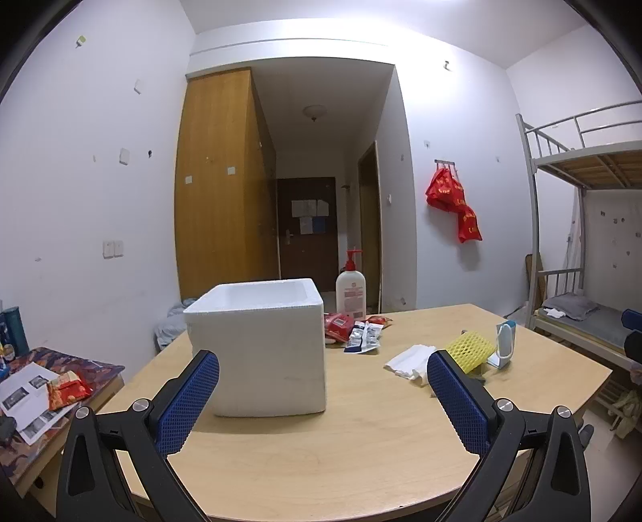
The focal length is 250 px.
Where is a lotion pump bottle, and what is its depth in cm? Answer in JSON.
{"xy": [350, 291], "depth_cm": 63.4}
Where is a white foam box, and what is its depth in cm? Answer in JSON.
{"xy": [261, 345], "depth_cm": 28.1}
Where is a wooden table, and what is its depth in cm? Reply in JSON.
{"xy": [341, 449], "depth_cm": 24.0}
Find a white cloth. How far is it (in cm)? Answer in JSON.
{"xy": [411, 359], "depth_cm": 43.0}
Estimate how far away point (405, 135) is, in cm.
166.9
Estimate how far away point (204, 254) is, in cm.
172.7
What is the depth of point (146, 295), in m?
1.263
